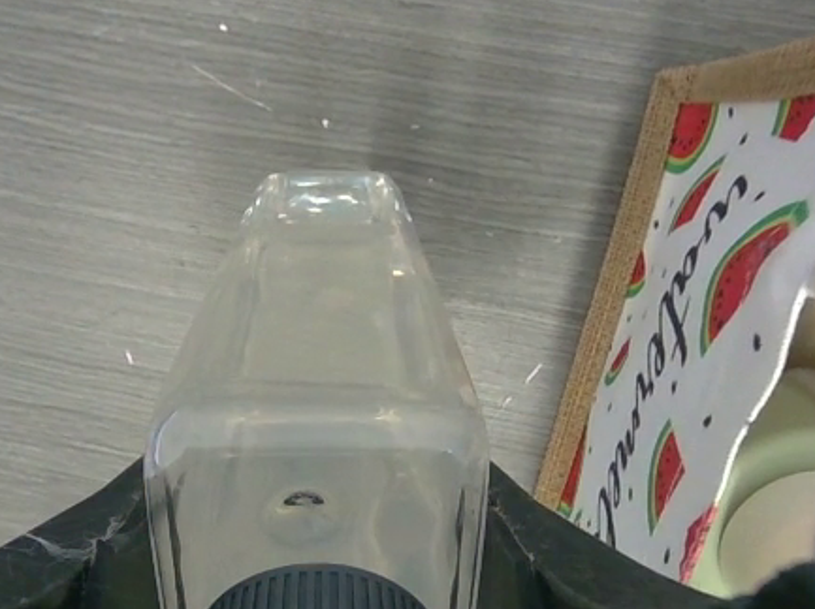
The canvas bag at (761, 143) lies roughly 156 millimeters from the fingertips.
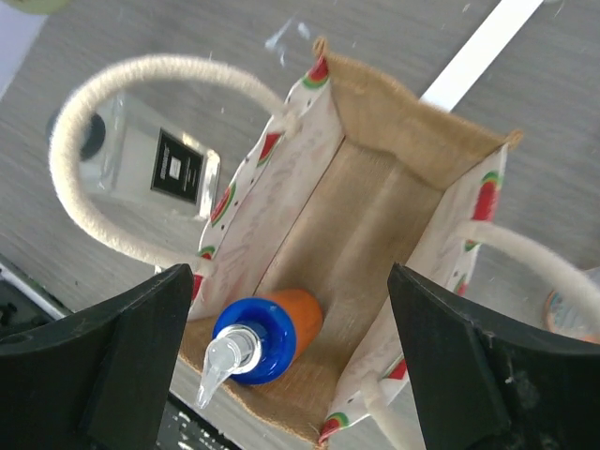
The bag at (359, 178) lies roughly 237 millimeters from the fingertips.
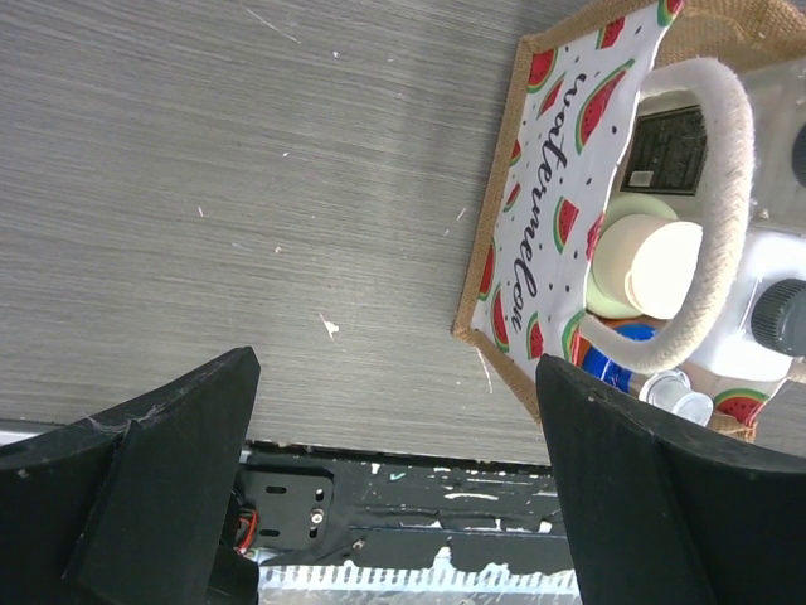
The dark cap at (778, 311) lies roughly 190 millimeters from the fingertips.
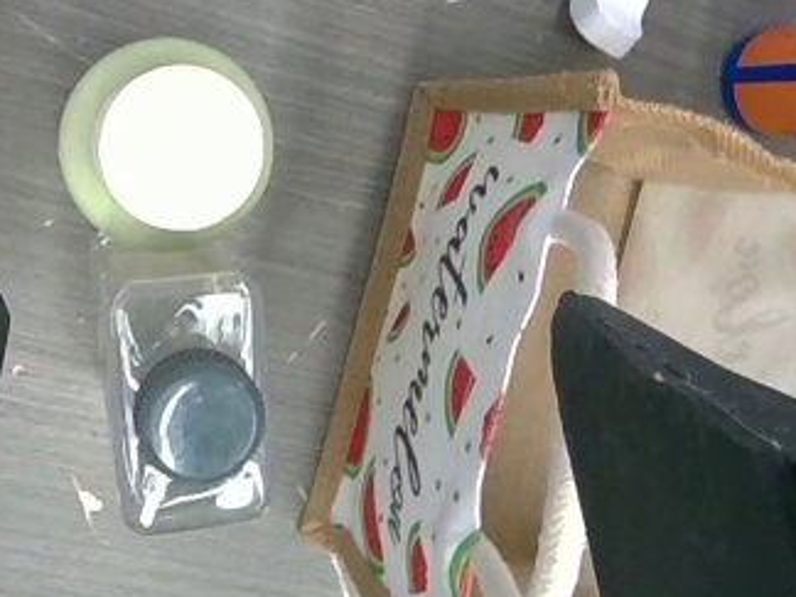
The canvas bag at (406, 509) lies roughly 237 millimeters from the fingertips.
